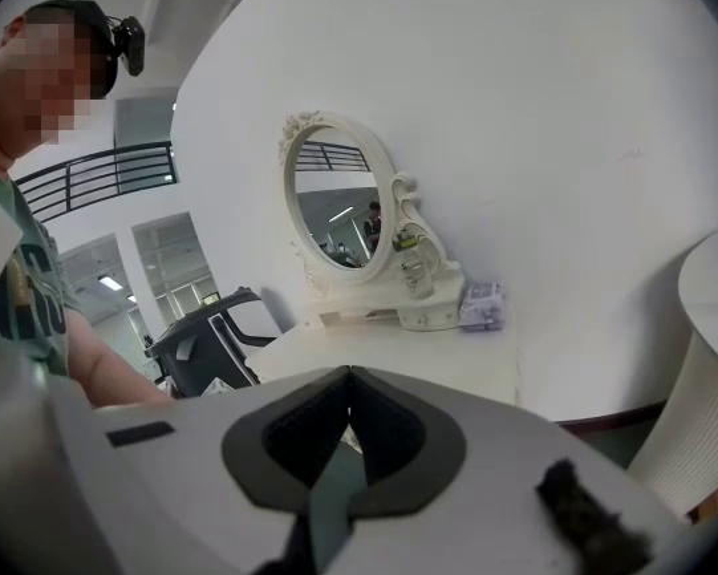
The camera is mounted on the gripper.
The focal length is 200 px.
**Question:** Please report the distance between the lens and the surface at column 179, row 219. (in cm)
**Answer:** 214 cm

**Question:** How far away from the viewer does the surface at column 195, row 169 sit, in cm?
**Answer:** 146 cm

**Question:** Which of these is closer to the viewer: the surface at column 235, row 275 or the surface at column 278, row 181?
**Answer:** the surface at column 278, row 181

**Question:** Estimate depth: the surface at column 362, row 361. (in cm)
**Answer:** 53 cm

**Question:** Please compute the straight-line distance between the surface at column 235, row 275 and the surface at column 195, row 169. (in cm)
**Answer:** 120 cm

